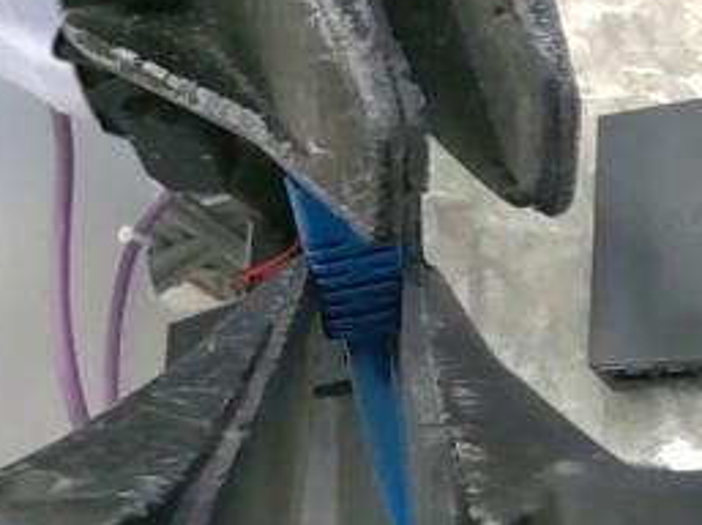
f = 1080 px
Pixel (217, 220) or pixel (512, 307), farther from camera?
pixel (217, 220)
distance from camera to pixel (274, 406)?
roughly 100 mm
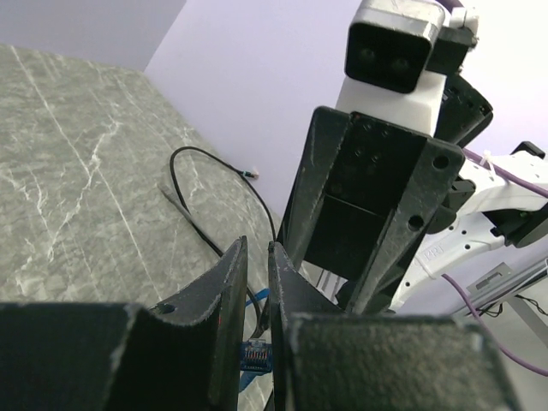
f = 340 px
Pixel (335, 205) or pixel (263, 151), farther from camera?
pixel (263, 151)
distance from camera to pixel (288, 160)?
roughly 840 mm
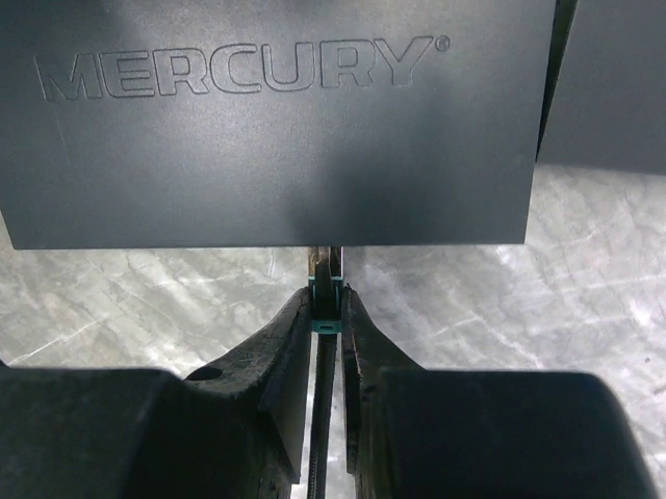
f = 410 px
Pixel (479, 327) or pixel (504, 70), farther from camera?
pixel (479, 327)
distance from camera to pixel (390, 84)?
roughly 101 mm
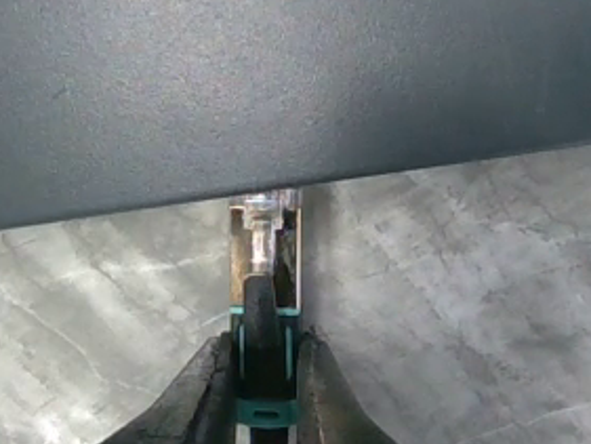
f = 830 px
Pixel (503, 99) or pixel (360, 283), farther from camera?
pixel (360, 283)
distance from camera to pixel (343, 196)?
roughly 140 mm
